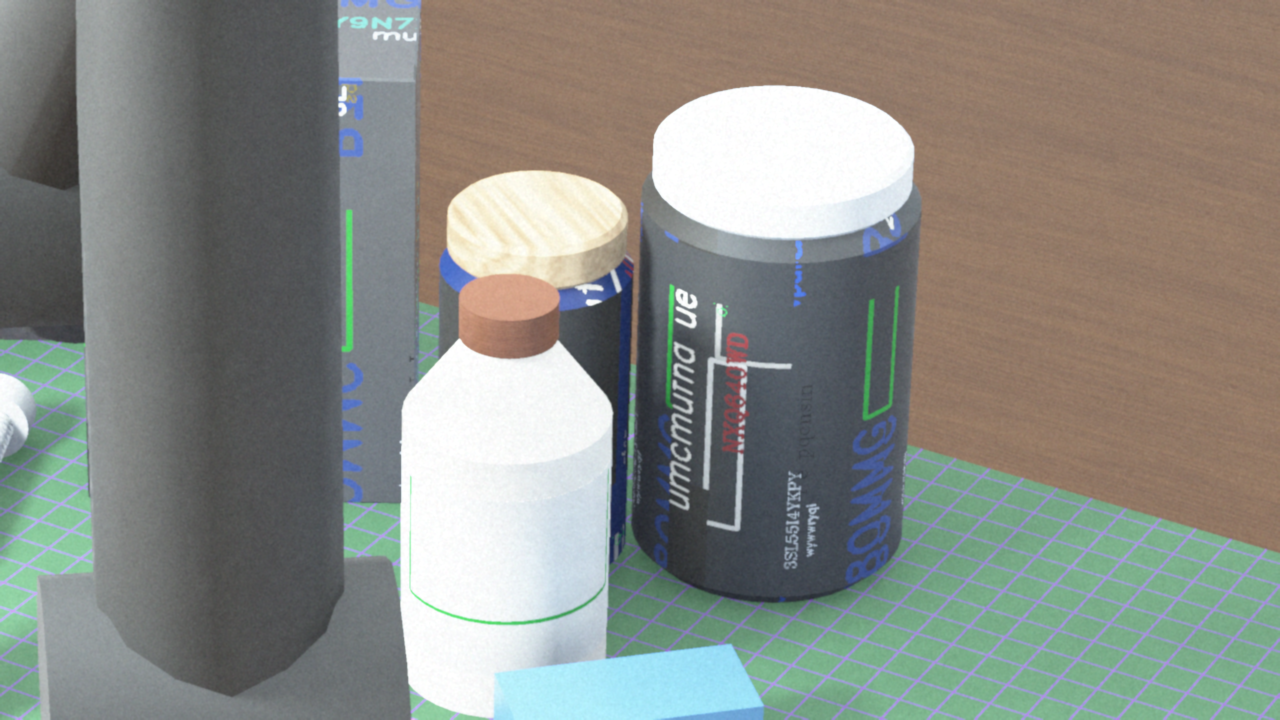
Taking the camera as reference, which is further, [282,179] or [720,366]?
[720,366]

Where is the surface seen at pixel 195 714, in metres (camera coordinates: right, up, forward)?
(-0.101, -0.080, 1.139)

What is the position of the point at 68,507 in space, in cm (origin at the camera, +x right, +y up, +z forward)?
(-18.6, -4.8, 163.8)

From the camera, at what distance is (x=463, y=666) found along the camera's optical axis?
1.528 m

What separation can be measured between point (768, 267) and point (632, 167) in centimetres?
193.5

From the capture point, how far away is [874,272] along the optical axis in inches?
60.82

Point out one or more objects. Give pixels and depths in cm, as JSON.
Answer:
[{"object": "jar", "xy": [775, 343], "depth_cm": 154.5}]

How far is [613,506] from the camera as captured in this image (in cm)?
159.5

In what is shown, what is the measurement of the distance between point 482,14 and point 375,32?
2.081m

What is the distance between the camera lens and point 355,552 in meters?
1.618

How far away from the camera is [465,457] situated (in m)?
1.493

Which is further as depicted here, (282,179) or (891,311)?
(891,311)

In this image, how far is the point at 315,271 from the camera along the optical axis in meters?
1.112

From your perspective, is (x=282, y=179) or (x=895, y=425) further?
(x=895, y=425)

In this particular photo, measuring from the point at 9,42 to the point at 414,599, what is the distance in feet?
1.479

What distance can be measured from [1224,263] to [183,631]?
90.01 inches

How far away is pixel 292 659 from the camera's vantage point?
114.4 cm

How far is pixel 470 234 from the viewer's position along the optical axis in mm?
1546
